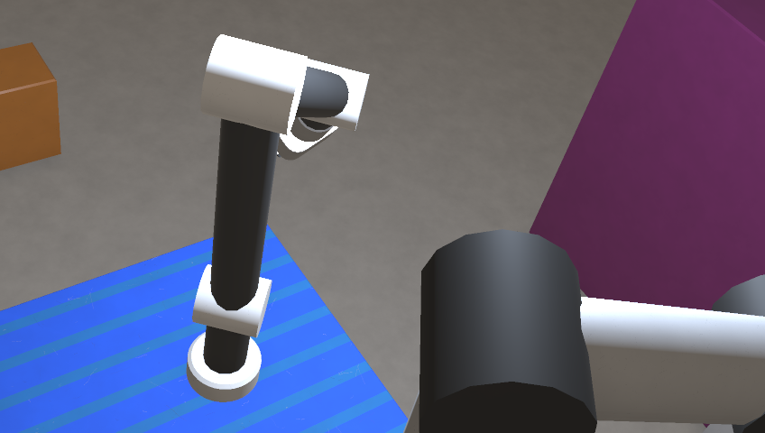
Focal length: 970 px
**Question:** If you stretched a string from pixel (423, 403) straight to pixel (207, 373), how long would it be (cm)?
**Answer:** 58.3

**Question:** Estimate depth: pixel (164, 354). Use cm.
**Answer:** 113.4

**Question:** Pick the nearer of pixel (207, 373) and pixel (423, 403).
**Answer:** pixel (423, 403)

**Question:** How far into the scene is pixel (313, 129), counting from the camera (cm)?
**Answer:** 113.0

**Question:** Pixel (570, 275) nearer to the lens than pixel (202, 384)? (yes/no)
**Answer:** yes

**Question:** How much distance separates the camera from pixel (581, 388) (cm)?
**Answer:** 53.6

